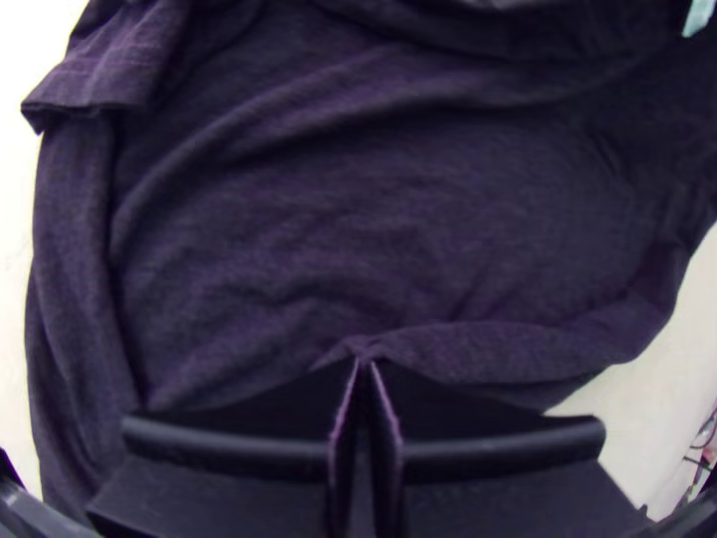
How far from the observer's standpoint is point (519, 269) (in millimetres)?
166

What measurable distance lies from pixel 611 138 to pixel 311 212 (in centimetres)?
20.8

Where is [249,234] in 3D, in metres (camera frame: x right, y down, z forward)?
(-0.045, -0.014, 0.136)

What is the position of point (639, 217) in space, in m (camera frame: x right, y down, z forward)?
(0.195, -0.037, 0.178)

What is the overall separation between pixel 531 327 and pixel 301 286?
11.0cm

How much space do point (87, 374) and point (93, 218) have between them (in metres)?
0.069

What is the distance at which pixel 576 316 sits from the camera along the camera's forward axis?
170 mm

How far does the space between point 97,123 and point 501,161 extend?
0.199 m

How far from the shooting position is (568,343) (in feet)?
0.493

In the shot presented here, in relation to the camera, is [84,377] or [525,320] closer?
[84,377]

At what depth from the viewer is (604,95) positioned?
169 millimetres

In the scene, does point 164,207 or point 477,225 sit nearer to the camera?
point 164,207

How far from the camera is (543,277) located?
6.61 inches

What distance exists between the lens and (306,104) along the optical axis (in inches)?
5.34

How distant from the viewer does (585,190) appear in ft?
0.578

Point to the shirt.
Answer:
(407,230)

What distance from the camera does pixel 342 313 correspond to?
0.475 feet

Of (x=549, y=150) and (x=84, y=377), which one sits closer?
(x=84, y=377)
